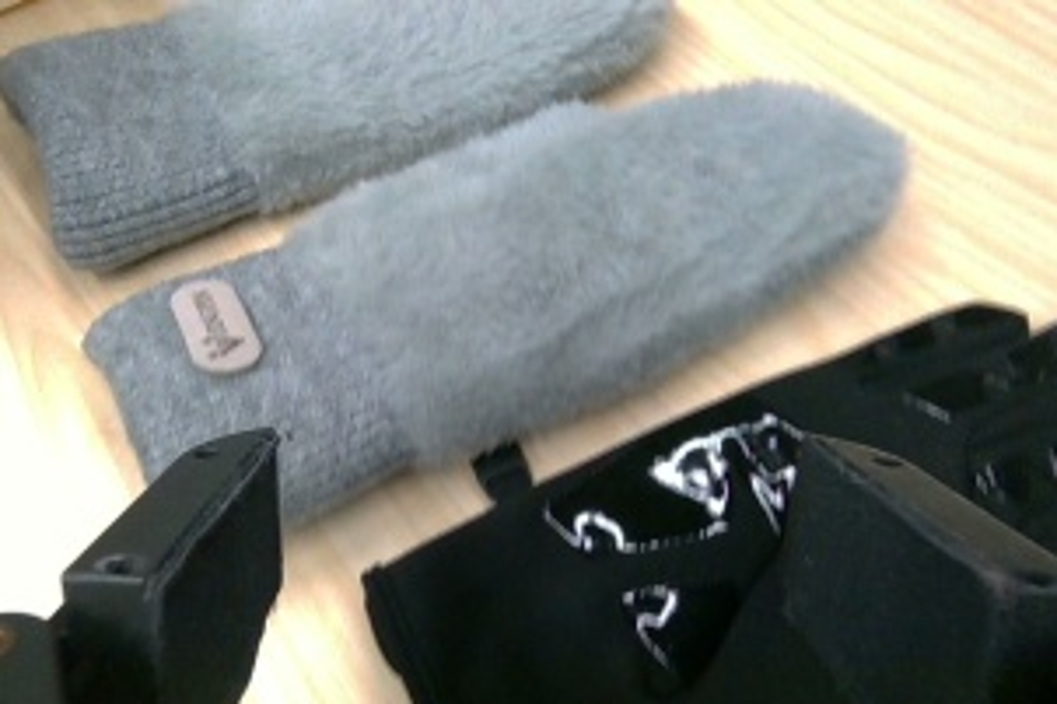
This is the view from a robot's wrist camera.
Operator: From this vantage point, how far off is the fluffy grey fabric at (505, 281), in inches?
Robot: 7.4
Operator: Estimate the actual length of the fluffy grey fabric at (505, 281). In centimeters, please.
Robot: 21.3
